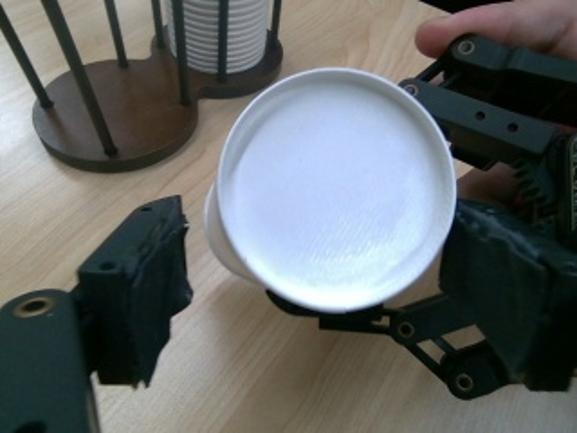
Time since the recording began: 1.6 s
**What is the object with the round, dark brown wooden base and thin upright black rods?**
A holder or rack

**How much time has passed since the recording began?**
1.6 seconds

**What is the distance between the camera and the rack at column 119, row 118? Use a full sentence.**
The z-distance from the camera to the rack at column 119, row 118 is 256 millimeters.

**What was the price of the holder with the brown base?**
The photo cannot show that.

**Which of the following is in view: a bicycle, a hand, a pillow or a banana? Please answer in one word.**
Hand

